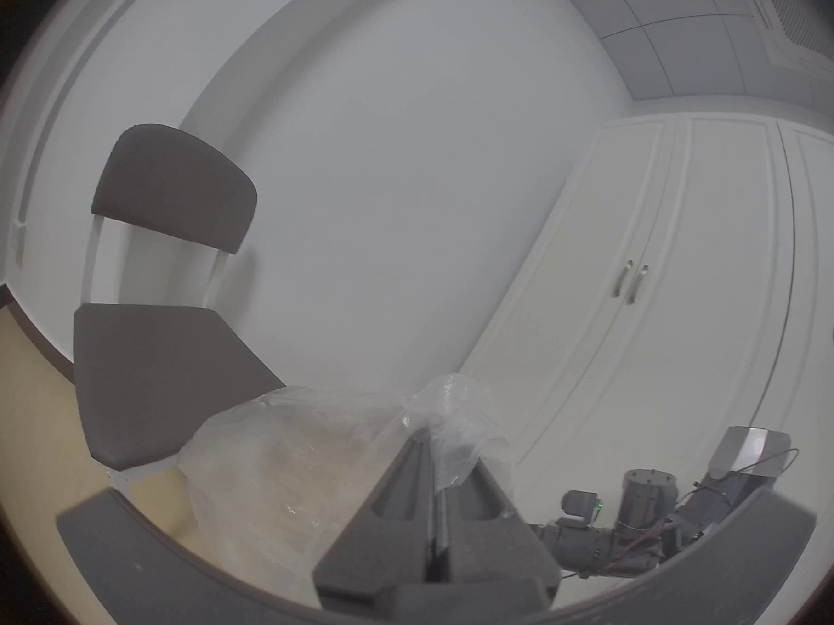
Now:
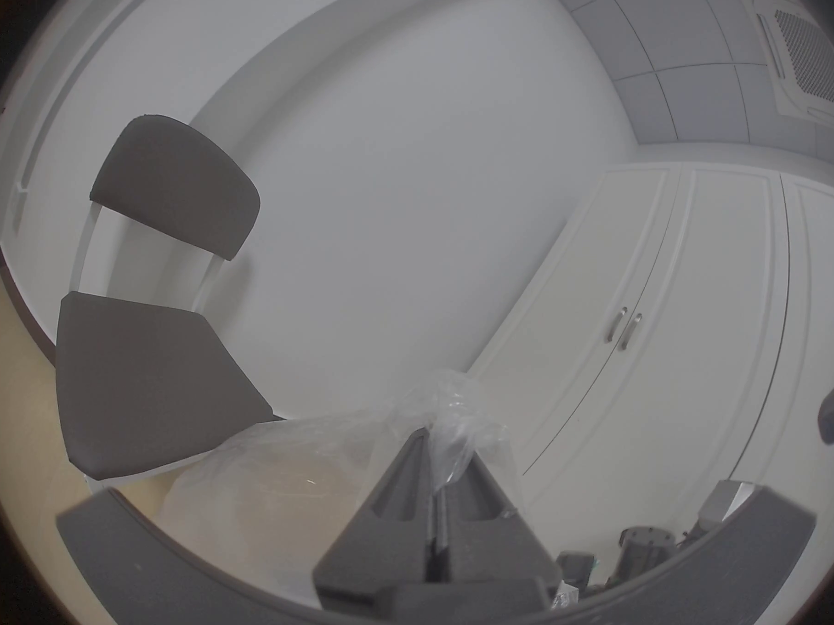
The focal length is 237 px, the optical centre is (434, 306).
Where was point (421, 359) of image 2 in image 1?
[432, 332]
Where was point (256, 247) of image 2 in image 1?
[258, 238]
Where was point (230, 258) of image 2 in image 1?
[234, 251]
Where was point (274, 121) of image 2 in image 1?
[261, 115]
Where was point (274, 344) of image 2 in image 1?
[287, 331]
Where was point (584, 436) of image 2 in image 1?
[598, 393]
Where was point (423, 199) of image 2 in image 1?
[418, 172]
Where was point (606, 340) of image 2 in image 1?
[614, 296]
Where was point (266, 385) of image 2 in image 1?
[284, 372]
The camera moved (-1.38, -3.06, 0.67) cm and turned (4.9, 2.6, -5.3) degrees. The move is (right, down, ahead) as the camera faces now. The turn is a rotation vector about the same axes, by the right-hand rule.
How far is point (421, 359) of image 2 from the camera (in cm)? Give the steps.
Same point in image 1: (432, 332)
Lens distortion: small
Corrected for the turn = (432, 332) rotated by (-4.9, -2.6, 5.3) degrees = (418, 352)
Shift in y = 352 − 359 = -7 px, too small to triangulate
Depth ≈ 100.8 cm
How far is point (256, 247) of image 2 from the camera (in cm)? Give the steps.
Same point in image 1: (258, 238)
Lens distortion: too large to triangulate
Depth ≈ 62.0 cm
